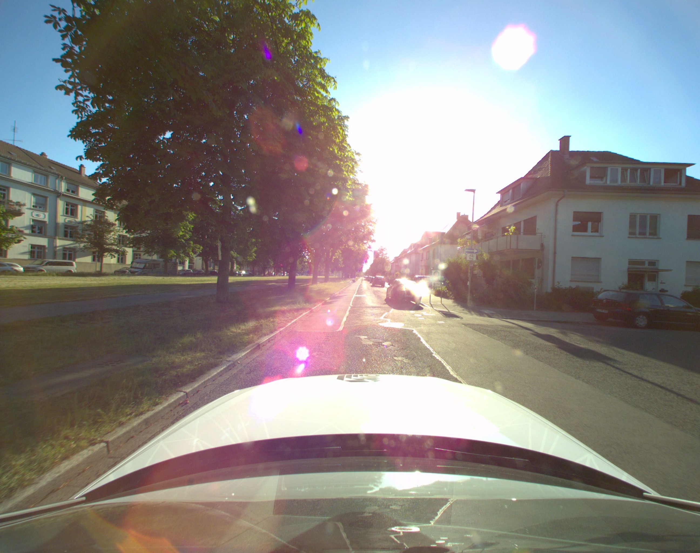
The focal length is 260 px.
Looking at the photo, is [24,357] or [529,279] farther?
[529,279]

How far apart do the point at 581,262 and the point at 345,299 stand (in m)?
14.7

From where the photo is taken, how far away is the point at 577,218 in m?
16.0

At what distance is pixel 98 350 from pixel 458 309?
1377cm

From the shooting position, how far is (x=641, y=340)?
23.7 ft

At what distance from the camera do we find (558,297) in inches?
549

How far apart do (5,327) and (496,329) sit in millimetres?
11508

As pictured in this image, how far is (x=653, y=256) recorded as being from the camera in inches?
619

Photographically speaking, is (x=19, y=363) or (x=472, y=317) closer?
(x=19, y=363)

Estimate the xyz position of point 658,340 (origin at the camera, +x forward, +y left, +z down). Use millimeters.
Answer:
(7387, -8551, 1810)

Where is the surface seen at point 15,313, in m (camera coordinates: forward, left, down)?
(6.37, 8.25, 0.92)

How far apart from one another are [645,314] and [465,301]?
8.09 meters

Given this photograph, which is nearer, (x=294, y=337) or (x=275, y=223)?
(x=294, y=337)

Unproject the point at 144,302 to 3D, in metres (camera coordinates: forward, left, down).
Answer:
(9.38, 7.55, 0.98)

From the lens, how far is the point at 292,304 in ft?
38.5

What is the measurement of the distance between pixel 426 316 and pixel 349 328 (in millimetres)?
4058

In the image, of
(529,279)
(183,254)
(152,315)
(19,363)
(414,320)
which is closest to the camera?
(19,363)

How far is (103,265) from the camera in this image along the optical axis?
4364 centimetres

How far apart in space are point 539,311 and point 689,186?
1375cm

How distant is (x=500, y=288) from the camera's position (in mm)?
15036

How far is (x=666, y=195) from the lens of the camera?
15.5 m

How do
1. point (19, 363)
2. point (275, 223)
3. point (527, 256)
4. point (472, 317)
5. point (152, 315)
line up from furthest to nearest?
point (527, 256), point (275, 223), point (472, 317), point (152, 315), point (19, 363)

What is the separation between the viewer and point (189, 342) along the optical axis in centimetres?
527
